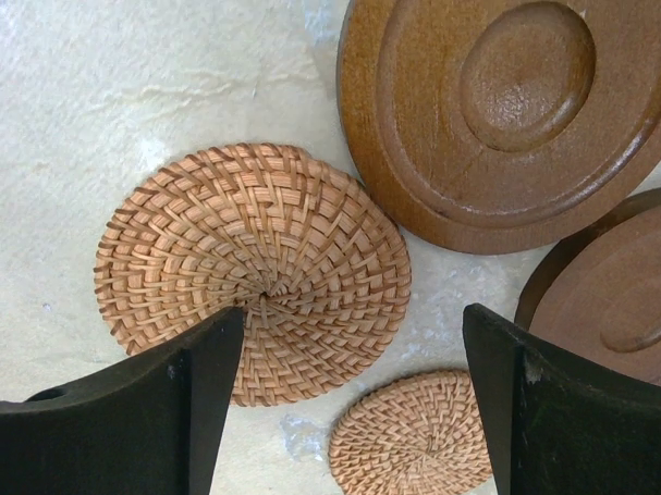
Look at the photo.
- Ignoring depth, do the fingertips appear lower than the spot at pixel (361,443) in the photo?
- no
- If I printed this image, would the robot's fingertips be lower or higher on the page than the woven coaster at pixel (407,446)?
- higher
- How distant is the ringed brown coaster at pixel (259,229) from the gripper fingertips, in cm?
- 4.3 cm
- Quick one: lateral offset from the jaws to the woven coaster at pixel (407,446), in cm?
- right 2.6 cm
